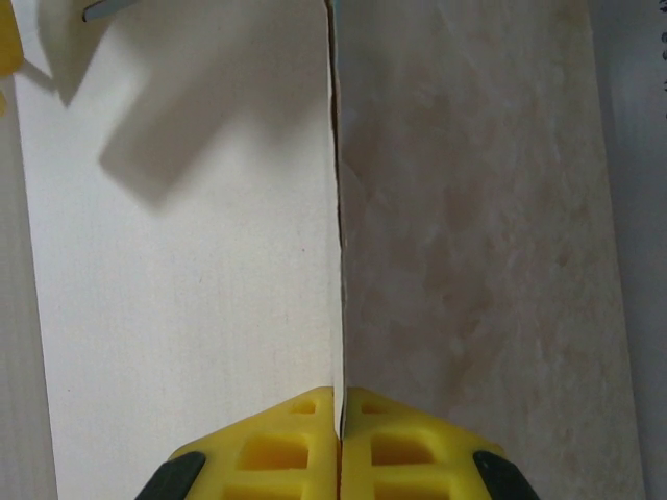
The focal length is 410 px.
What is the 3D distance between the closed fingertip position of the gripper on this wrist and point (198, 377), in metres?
0.09

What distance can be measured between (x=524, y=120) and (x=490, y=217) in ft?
0.25

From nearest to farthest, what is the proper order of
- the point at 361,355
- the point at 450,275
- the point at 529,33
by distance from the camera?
the point at 361,355 < the point at 450,275 < the point at 529,33

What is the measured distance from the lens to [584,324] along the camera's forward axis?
1.158ft

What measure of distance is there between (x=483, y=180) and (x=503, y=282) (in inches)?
2.98

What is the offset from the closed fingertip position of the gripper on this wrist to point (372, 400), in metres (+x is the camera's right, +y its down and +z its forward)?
(0.007, -0.006, -0.011)

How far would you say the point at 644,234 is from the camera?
371mm

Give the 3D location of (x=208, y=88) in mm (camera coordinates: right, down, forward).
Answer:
(-50, -66, 162)

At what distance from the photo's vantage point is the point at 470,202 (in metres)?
0.27

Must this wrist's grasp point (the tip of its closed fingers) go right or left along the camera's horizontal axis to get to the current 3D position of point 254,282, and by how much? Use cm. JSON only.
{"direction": "left", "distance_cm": 3.2}

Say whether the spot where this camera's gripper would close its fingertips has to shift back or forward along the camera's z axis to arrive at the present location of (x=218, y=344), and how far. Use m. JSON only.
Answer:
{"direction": "forward", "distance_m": 0.072}

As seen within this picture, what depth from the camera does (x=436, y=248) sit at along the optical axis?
10.14 inches

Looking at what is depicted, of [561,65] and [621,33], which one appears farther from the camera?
[621,33]

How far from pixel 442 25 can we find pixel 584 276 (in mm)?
239

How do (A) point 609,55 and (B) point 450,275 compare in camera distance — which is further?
(A) point 609,55

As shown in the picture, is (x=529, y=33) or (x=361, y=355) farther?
(x=529, y=33)

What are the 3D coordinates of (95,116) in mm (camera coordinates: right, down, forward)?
(-100, -58, 170)

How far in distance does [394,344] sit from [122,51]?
20.1cm

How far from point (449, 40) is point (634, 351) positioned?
0.37 meters

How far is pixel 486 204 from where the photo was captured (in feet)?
0.91

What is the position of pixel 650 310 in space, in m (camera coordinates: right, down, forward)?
(0.304, 0.054, 0.389)

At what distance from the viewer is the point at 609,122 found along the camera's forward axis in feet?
1.17

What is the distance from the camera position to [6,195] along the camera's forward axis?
148mm

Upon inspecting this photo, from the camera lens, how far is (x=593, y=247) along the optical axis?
0.35 m

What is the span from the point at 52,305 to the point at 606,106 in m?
0.42

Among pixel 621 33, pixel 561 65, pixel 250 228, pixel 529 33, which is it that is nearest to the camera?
pixel 250 228

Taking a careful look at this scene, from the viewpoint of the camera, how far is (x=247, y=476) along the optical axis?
5.9 cm
